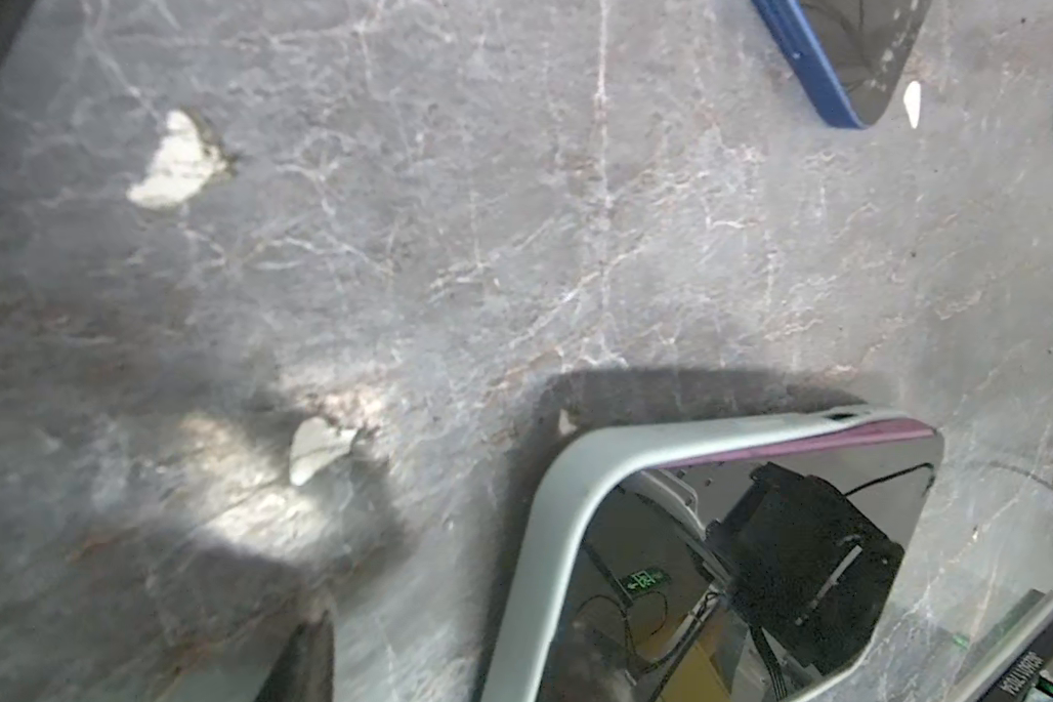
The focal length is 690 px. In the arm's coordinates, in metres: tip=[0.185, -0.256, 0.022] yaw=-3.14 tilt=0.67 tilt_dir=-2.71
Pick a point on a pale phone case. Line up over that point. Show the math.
Pale phone case: at (529, 593)
Where the gripper would land: (376, 595)
Offset right in the picture ≈ 0.024 m
Offset up in the picture ≈ -0.005 m
Picture right, in the arm's axes = (cos(yaw), sin(yaw)) = (cos(-3.14), sin(-3.14)) = (-1.000, -0.002)
Picture up, in the arm's axes = (-sin(yaw), cos(yaw)) = (0.002, -1.000)
Move = offset right · picture right + offset up · picture up = 0.024 · (-1.000, -0.002) + (-0.005) · (0.002, -1.000) = (-0.024, 0.005) m
New position = tip + move = (0.185, -0.256) + (-0.024, 0.005) = (0.161, -0.251) m
Distance to move = √((-0.024)² + 0.005²) = 0.025 m
Lined up before the move (within 0.02 m)? 0.025 ≥ 0.02, so no
